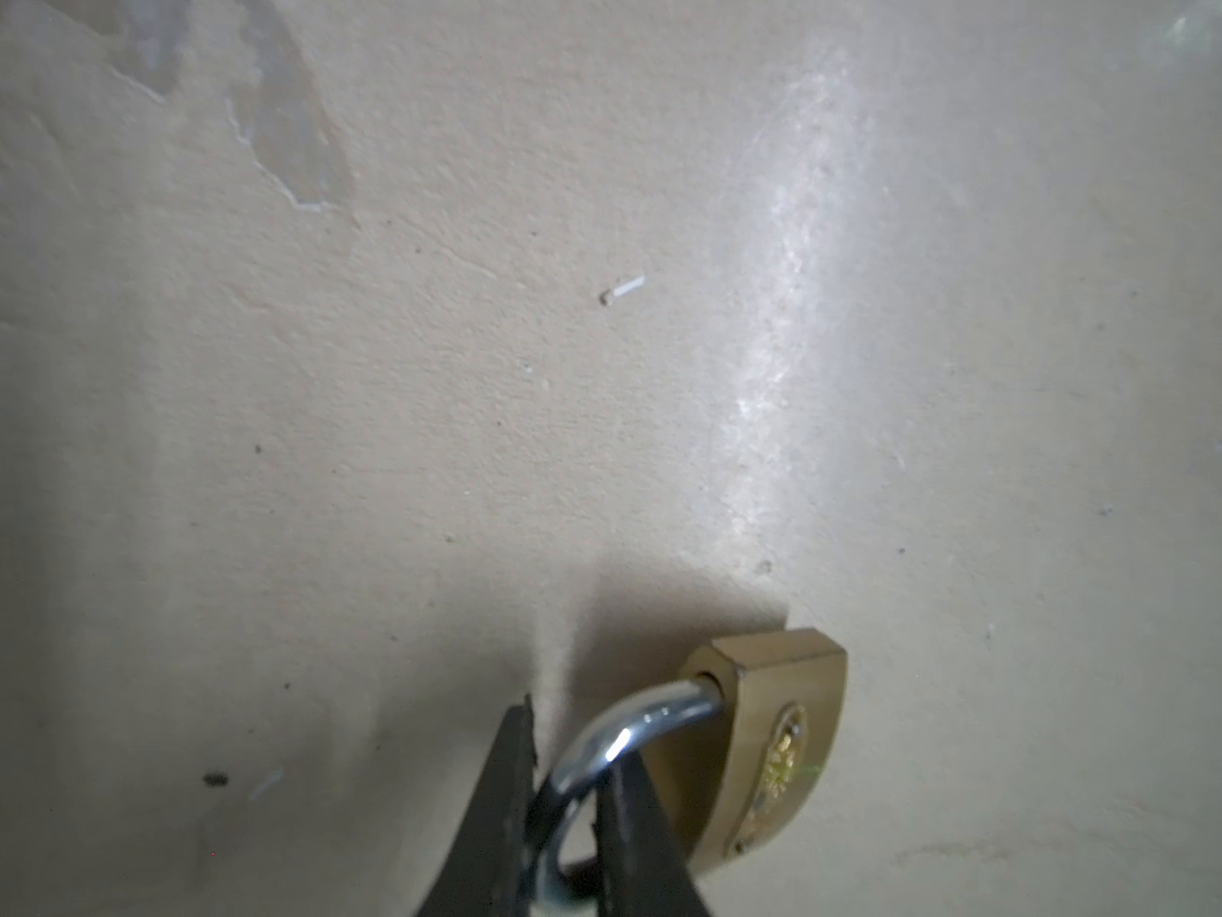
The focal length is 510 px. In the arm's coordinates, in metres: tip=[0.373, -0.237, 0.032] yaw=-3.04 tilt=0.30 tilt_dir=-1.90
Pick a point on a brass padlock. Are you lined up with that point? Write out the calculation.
Brass padlock: at (754, 695)
Where the gripper would land: (555, 674)
Offset right in the image ≈ 0.033 m
Offset up in the image ≈ 0.010 m (measured parallel to the ground, though from here the point appears below the landing spot)
Image right, in the arm's axes = (cos(yaw), sin(yaw)) = (cos(-3.04), sin(-3.04)) = (-0.995, -0.101)
Image up, in the arm's axes = (-sin(yaw), cos(yaw)) = (0.101, -0.995)
Move = offset right * image right + offset up * image up = 0.033 * (-0.995, -0.101) + 0.010 * (0.101, -0.995) = (-0.032, -0.013) m
Target = tip + move = (0.373, -0.237) + (-0.032, -0.013) = (0.341, -0.250) m
Length of the move = sqrt((-0.032)^2 + (-0.013)^2) = 0.035 m
Lined up (within 0.02 m)? 0.035 >= 0.02, so no
